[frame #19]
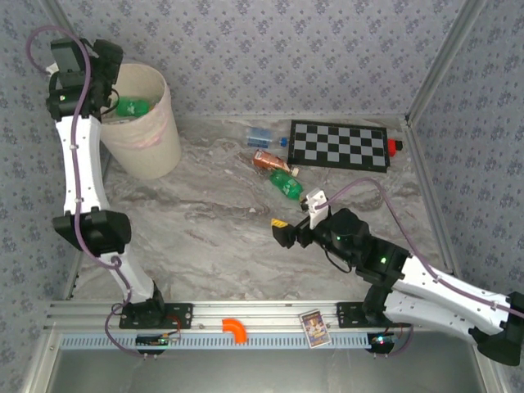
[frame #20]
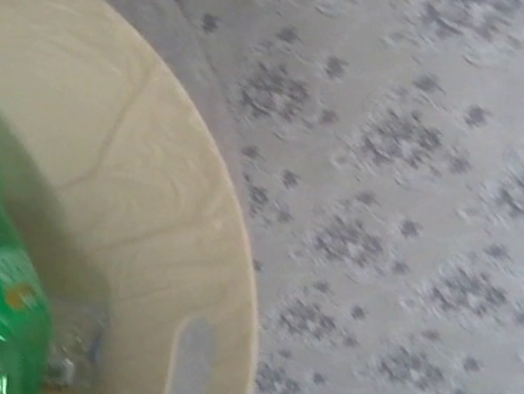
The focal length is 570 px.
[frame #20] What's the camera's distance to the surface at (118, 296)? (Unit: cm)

about 33.4 cm

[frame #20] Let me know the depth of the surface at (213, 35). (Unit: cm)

about 36.8 cm

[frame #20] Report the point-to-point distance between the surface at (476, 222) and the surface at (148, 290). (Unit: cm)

about 20.4 cm

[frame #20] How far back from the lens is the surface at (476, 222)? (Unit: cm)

about 35.1 cm

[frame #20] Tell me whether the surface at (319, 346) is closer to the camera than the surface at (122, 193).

no

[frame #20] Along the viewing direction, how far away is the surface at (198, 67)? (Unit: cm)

about 28.4 cm

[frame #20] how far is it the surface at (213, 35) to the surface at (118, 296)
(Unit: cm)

about 17.6 cm

